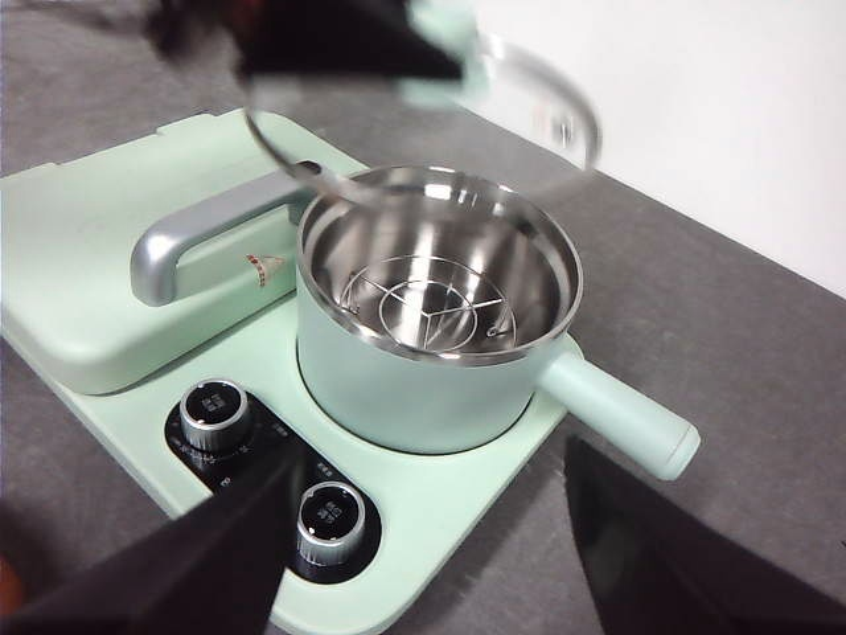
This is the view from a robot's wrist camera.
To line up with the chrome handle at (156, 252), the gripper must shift left.
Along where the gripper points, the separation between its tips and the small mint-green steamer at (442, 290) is twenty-five centimetres.
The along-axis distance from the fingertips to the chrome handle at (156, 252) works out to twenty centimetres.
